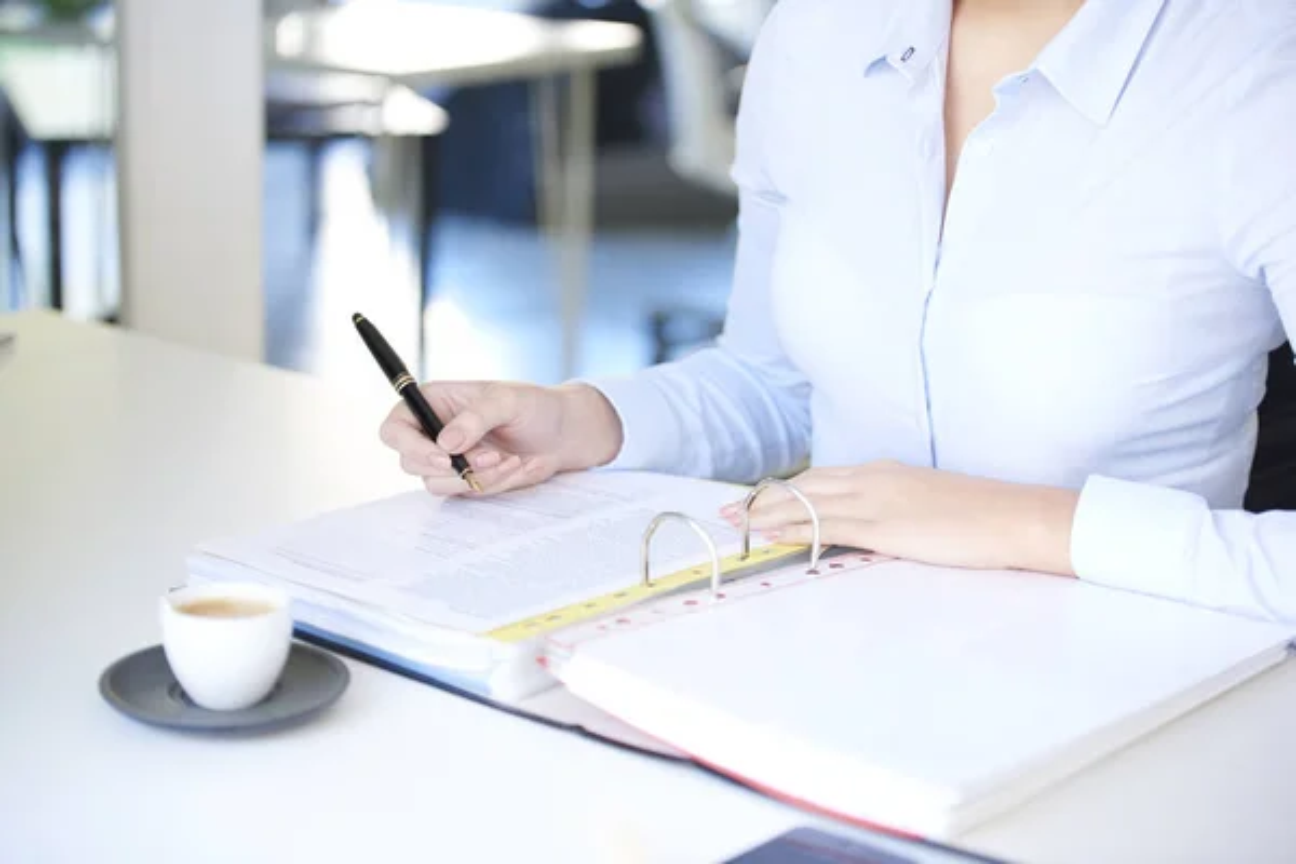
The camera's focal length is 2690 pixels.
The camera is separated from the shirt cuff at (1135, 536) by 5 feet.
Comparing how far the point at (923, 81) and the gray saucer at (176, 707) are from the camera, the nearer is the gray saucer at (176, 707).
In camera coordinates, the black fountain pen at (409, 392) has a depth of 5 feet.
